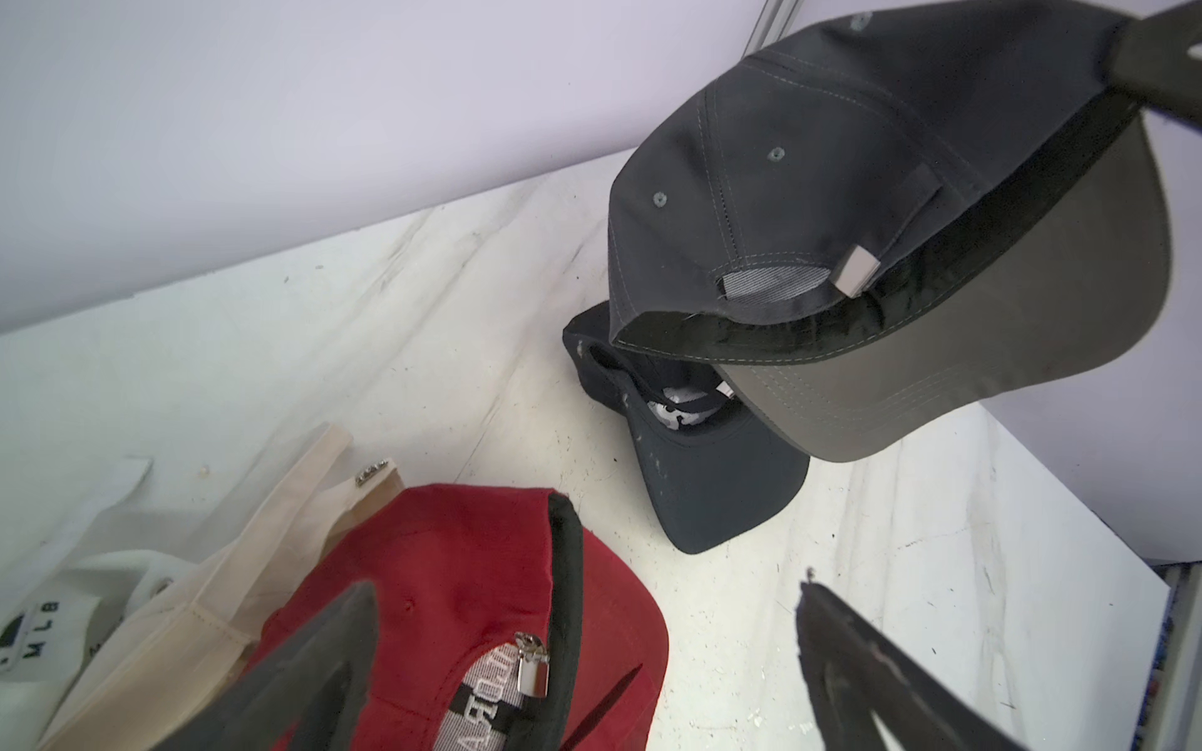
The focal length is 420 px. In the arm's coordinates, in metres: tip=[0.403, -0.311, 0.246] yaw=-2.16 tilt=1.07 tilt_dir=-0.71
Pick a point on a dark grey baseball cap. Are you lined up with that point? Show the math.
Dark grey baseball cap: at (891, 228)
Going straight down, the gripper lands at: (527, 647)
Gap right in the picture ≈ 0.134 m
Gap up in the picture ≈ 0.143 m
Picture right, in the arm's axes = (cos(yaw), sin(yaw)) = (cos(-2.16), sin(-2.16)) = (-0.556, -0.831)
Picture up, in the arm's axes = (-sin(yaw), cos(yaw)) = (0.831, -0.556)
Move = gap right × picture right + gap up × picture up = 0.134 × (-0.556, -0.831) + 0.143 × (0.831, -0.556) = (0.044, -0.191) m
New position = tip + move = (0.403, -0.311) + (0.044, -0.191) = (0.447, -0.502) m
Length of the move = √(0.044² + (-0.191)²) = 0.196 m
Lined up (within 0.02 m)? 0.196 ≥ 0.02, so no
